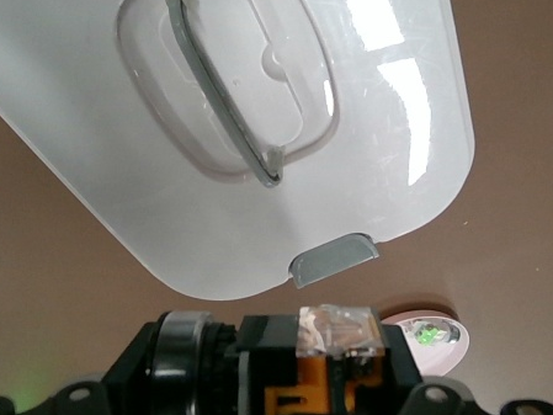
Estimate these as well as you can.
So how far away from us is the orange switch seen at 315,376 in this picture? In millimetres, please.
124 millimetres

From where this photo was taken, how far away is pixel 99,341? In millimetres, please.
594 millimetres

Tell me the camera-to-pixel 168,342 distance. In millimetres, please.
136 millimetres

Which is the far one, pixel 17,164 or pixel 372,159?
pixel 17,164

